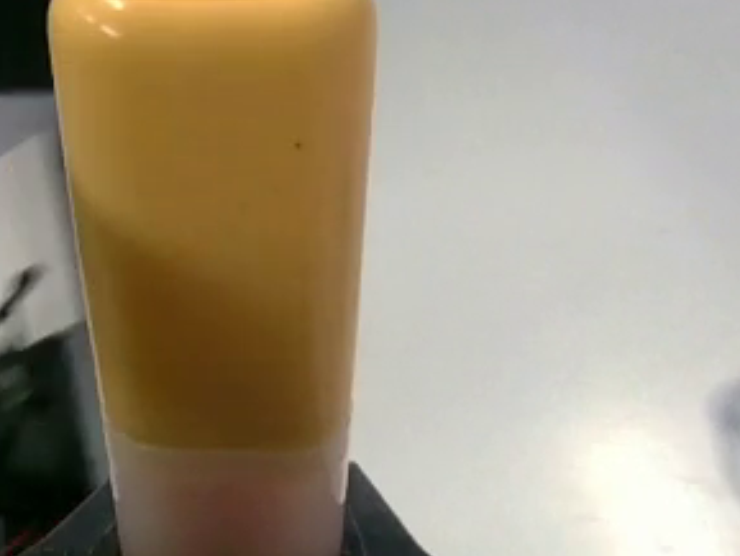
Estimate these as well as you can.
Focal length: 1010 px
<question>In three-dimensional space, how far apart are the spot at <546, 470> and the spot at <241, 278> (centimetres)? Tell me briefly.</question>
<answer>About 42.0cm apart.</answer>
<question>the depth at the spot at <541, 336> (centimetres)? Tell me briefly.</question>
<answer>Looks like 52.1cm.</answer>
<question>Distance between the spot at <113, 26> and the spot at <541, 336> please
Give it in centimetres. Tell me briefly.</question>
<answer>Close to 46.5cm.</answer>
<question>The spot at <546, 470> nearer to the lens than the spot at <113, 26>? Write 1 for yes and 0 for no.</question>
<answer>0</answer>
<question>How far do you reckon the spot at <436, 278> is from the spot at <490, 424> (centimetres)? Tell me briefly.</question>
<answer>~9.6cm</answer>
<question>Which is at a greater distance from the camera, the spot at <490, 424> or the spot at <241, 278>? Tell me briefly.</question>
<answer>the spot at <490, 424></answer>
